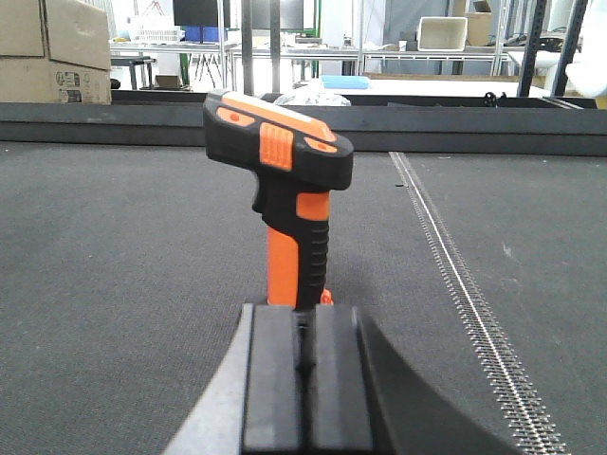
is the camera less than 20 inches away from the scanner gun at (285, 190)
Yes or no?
Yes.
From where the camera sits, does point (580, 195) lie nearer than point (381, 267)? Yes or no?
No.
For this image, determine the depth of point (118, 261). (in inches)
~18.8 inches.
